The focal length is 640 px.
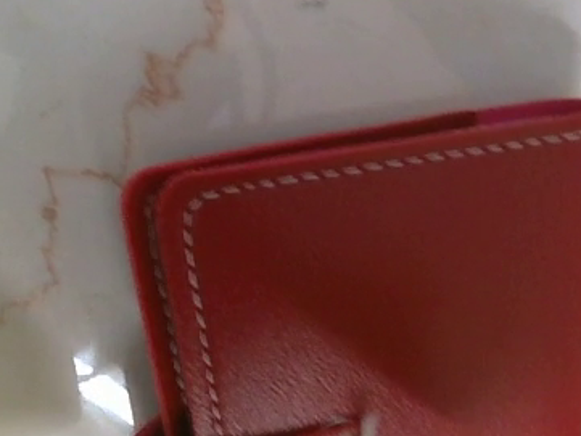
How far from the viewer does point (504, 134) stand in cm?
8.7

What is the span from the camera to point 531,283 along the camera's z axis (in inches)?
3.76

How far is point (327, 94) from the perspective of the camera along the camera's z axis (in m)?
0.098

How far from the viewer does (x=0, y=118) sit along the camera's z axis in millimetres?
87

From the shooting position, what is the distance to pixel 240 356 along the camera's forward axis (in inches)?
3.39

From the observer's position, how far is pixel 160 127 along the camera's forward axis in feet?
0.306

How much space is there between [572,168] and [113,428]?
83mm

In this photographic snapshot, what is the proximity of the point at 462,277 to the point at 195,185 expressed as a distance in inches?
1.61

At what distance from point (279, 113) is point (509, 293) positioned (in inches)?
1.73

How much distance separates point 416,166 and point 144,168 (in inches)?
1.55

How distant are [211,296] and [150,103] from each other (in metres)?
0.030

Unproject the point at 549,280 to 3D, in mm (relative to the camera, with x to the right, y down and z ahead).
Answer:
(39, 10, 96)

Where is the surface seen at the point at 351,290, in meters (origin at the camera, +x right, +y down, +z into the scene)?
(0.008, 0.010, 0.088)

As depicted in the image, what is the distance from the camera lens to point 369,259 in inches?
3.43

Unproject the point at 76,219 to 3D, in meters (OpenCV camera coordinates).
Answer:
(-0.032, 0.000, 0.094)

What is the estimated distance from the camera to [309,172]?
0.082 m

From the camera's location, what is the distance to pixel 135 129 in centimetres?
9.2
